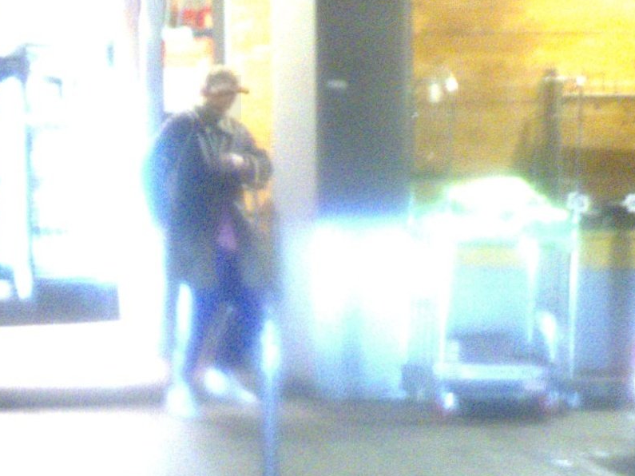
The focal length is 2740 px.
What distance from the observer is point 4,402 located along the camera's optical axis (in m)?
14.3

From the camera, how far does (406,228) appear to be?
14713 millimetres

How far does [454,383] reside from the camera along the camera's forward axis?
14264 millimetres

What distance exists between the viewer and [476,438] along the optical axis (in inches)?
565

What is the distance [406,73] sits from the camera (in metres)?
14.7

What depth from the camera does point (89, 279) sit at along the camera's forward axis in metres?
18.5

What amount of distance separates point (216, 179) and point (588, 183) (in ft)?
6.88

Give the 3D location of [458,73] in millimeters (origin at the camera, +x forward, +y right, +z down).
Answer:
(14781, 759, -879)

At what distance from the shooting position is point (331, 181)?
48.0ft

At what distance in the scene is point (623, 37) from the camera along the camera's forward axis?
14907mm

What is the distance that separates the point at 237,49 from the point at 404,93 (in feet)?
4.38

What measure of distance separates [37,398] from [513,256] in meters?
2.67

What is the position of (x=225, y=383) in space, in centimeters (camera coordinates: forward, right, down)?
(1420, -48, 75)

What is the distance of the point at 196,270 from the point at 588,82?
7.94ft

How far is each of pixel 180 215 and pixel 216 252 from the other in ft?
0.88

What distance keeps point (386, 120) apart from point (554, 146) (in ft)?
3.10

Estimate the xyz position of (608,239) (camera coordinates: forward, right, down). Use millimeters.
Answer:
(14910, 1571, 6)

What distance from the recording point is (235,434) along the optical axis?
553 inches
